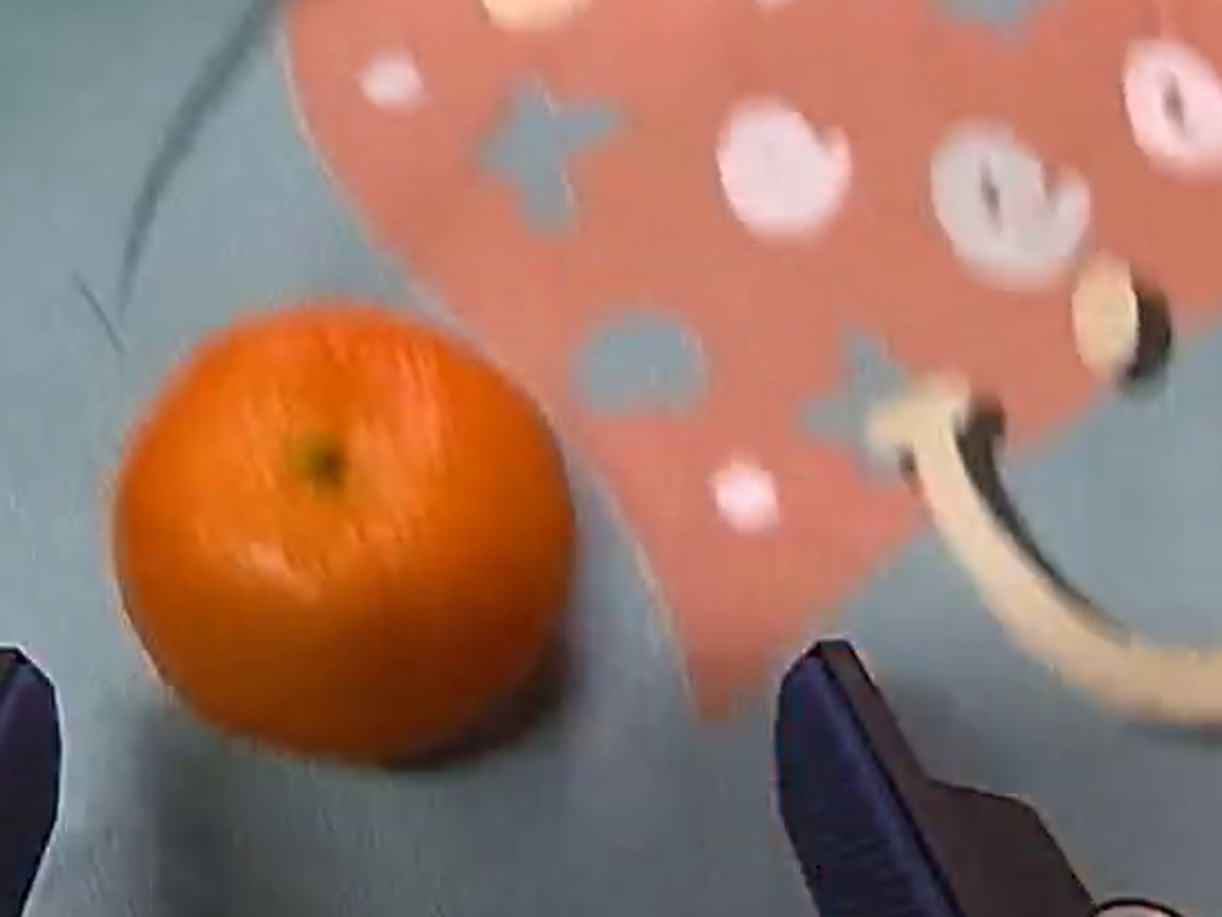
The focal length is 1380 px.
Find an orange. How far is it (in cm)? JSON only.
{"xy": [346, 530], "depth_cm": 11.7}
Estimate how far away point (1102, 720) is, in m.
0.130
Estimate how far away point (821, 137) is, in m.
0.166
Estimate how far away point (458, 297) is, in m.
0.161
